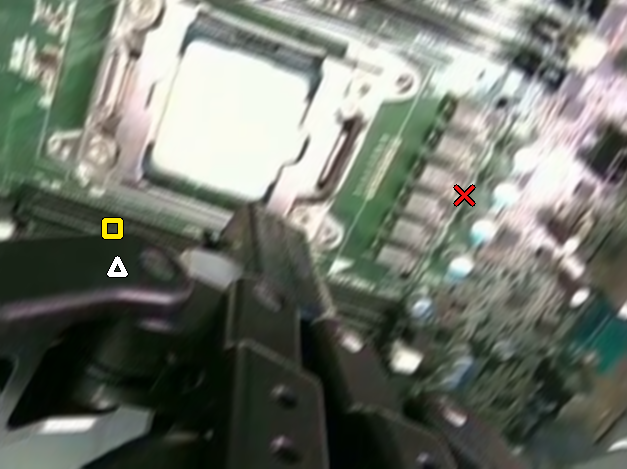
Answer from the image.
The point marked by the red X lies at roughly 10.0 inches from the camera.
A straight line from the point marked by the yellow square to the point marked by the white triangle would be 5.8 inches long.
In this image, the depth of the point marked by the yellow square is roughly 9.6 inches.
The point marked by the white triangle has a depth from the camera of 4.1 inches.
